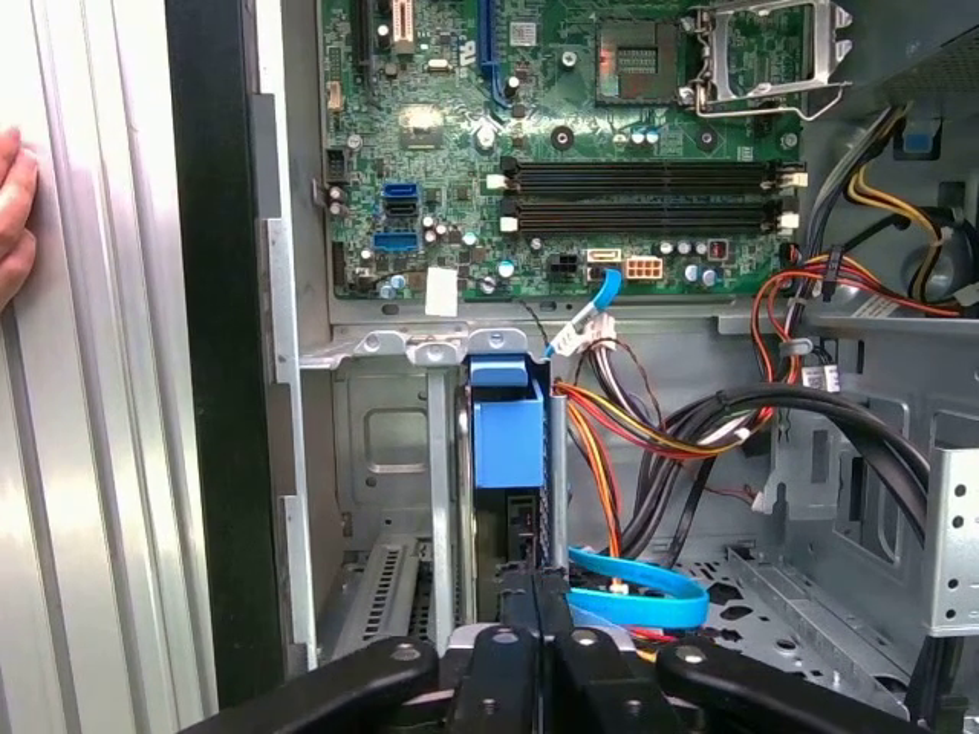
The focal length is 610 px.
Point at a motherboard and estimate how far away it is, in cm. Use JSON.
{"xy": [517, 146], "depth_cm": 31.4}
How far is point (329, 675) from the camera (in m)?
0.10
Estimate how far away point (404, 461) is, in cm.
34.7
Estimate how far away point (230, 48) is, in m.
0.15
